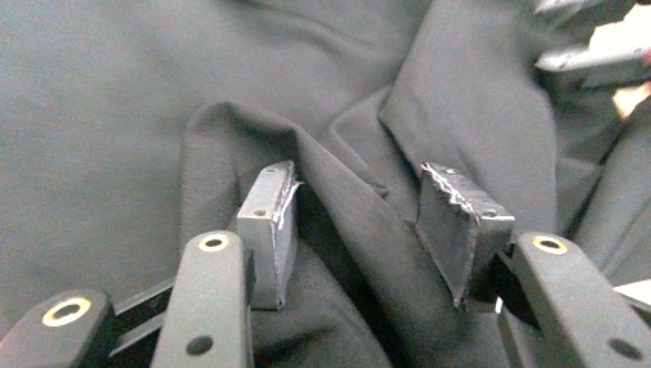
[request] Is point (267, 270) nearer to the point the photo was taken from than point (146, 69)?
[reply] yes
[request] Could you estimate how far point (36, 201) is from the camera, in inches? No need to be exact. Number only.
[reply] 4
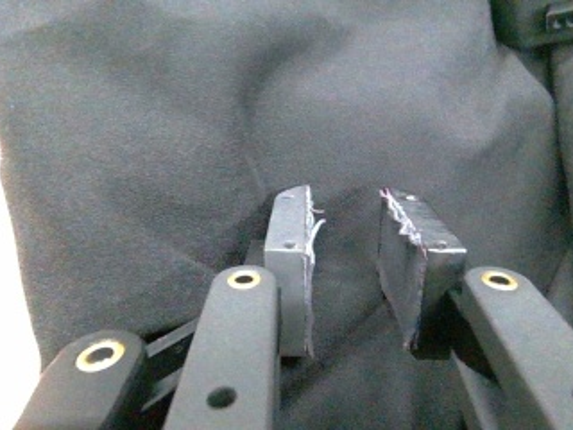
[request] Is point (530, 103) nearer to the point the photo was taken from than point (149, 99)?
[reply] no
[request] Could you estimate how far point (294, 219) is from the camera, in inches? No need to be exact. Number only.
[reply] 4
